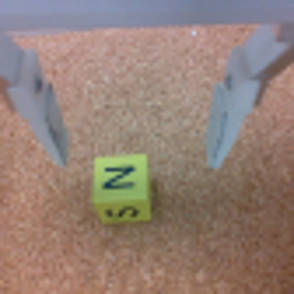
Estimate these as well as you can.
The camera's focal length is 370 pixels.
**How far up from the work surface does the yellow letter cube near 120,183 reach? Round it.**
4 centimetres

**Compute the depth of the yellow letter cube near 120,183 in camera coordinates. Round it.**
23 centimetres

